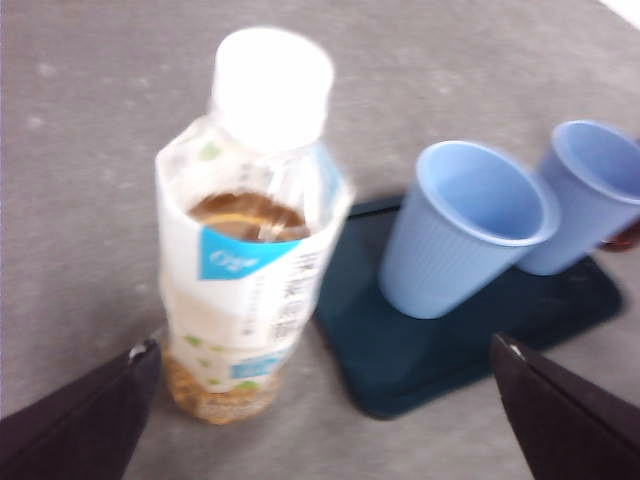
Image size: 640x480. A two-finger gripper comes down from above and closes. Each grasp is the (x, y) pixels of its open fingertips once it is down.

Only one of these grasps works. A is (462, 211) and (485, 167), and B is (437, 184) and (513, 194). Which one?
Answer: A

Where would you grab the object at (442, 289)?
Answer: [[389, 212], [528, 275]]

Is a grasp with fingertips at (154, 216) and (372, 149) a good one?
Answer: Yes

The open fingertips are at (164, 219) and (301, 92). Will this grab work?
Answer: Yes

